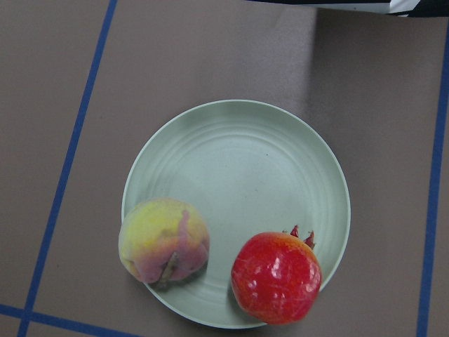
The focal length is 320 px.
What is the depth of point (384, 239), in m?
0.33
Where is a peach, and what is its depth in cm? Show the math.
Position in the image: (164, 233)
Opposite edges: (118, 240), (209, 240)
Apparent span = 209 - 118 = 91 px
Physical span ≈ 8.0 cm
Depth = focal length * physical span / apparent span = 320 * 8.0 / 91 = 28.1 cm
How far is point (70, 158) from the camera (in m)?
0.38
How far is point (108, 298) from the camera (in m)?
0.35
